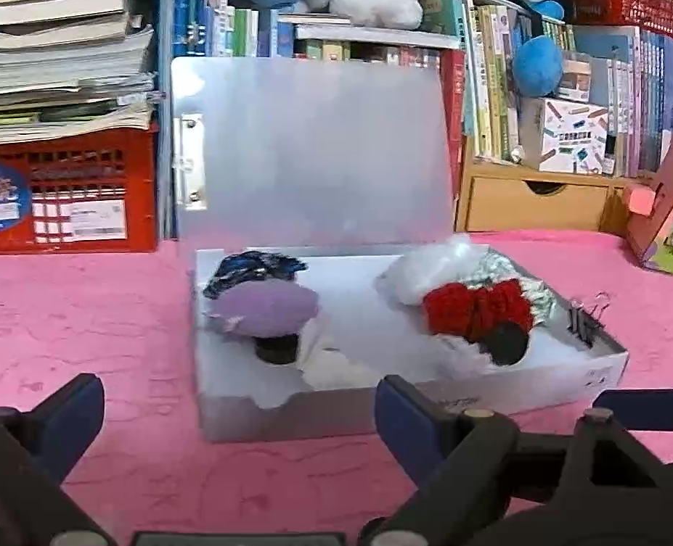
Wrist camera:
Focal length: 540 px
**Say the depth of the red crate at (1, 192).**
49.6 cm

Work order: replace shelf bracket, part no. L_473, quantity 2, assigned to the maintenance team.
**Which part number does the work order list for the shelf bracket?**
L_473

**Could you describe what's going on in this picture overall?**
A shallow open box holding a jumble of small soft items sits on a pink cloth, with dark gripper parts in the foreground. Behind it are shelves packed with books, a wooden drawer and a crate with a stack of books or papers above it.

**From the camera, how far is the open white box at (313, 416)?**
29.7 cm

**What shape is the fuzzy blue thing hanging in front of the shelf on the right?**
Round, like a ball

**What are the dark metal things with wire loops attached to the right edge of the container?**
Binder clips

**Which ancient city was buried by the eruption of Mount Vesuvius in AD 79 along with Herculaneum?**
Pompeii

